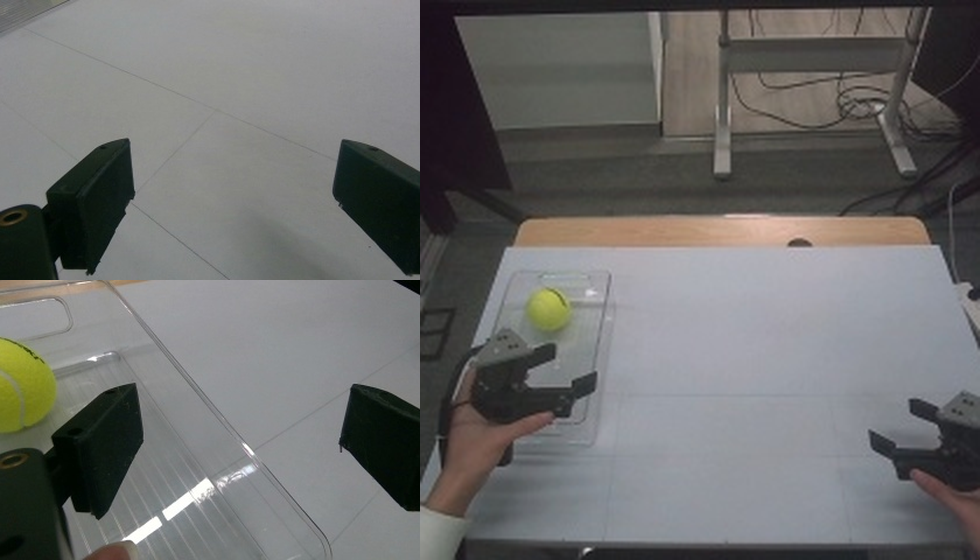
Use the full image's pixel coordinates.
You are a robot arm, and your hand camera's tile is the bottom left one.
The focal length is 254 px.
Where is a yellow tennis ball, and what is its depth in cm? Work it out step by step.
Position in the image: (11, 385)
Edge pixels: (17, 343), (17, 430)
Size in the image = 430 - 343 = 87 px
True size: about 6.0 cm
Depth = focal length * true size / size in the image = 254 * 6.0 / 87 = 17.5 cm
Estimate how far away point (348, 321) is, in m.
0.394
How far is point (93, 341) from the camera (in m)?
0.259
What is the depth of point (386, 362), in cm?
34.3
